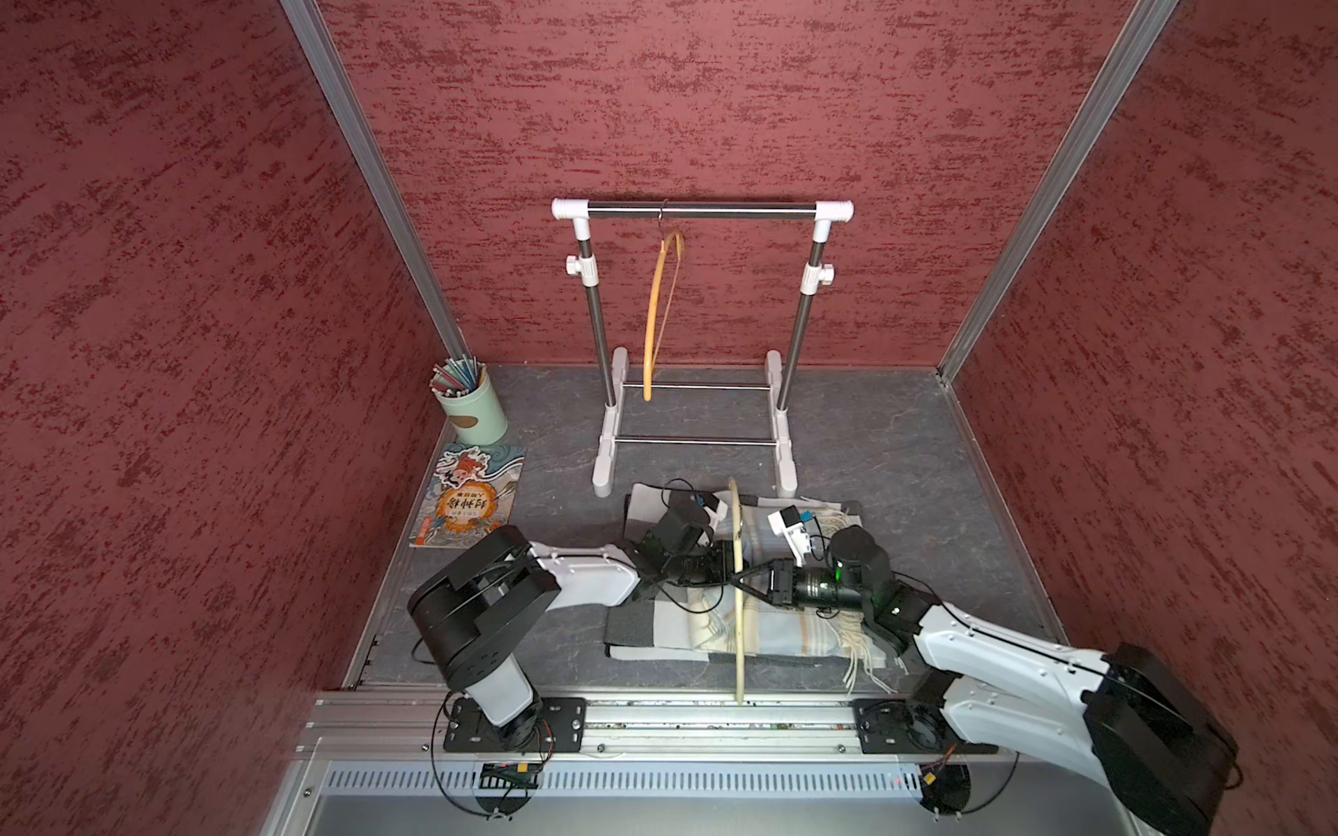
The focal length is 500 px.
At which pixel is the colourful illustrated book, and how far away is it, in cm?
(466, 482), 101.7 cm
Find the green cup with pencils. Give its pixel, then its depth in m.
(462, 384), 1.039 m
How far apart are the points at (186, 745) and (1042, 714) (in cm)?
95.0
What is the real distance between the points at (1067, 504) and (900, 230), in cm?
58.8
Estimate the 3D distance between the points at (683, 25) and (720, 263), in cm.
40.7
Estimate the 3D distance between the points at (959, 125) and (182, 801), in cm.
139.7
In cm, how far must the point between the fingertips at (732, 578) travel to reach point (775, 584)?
7.7
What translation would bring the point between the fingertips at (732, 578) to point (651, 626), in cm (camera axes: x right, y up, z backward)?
-12.8, -10.3, -6.9
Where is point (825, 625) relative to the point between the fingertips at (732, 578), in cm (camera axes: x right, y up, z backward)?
15.6, -9.3, -5.2
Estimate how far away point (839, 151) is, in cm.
86.8
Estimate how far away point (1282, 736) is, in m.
0.571
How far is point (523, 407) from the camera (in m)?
1.154
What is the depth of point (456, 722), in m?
0.749
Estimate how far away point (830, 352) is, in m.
1.244
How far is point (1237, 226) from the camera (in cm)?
61.8
